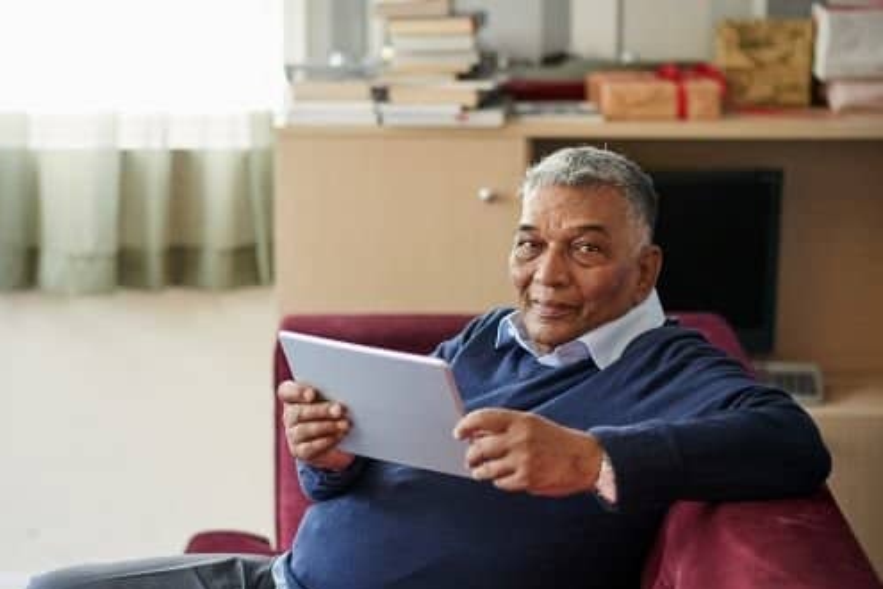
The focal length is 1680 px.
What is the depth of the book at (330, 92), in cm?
299.6
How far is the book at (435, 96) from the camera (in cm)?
298.2
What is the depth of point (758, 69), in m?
3.133
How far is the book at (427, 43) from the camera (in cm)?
299.0
